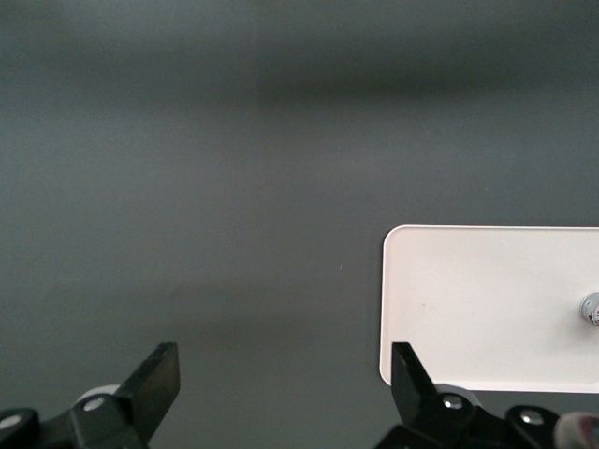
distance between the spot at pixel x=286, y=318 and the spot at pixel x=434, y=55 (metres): 0.45
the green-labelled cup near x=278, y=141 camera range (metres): Not in view.
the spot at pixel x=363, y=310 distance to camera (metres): 0.56
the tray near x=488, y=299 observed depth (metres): 0.56
